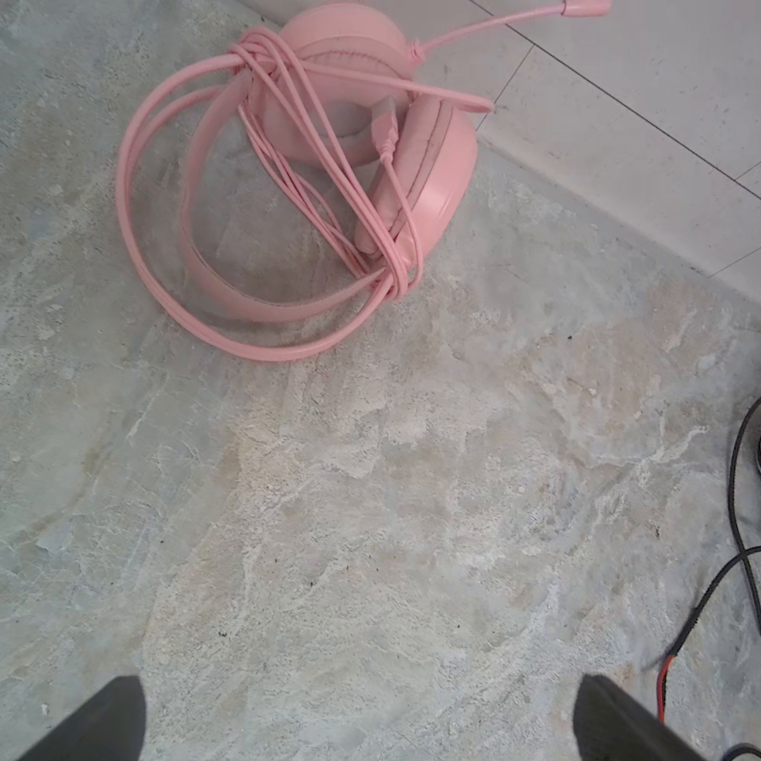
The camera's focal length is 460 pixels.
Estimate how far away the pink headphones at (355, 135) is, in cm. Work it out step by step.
True span ≈ 16.1 cm
Edge pixels: (231, 48), (457, 206)
Span in pixels = √((457 − 231)² + (206 − 48)²) = 276 px
Distance from the camera = focal length × true span ÷ span in pixels = 460 × 16.1 ÷ 276 = 26.8 cm
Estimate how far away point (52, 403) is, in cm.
25.9
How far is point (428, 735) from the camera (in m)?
0.297
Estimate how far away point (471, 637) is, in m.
0.321
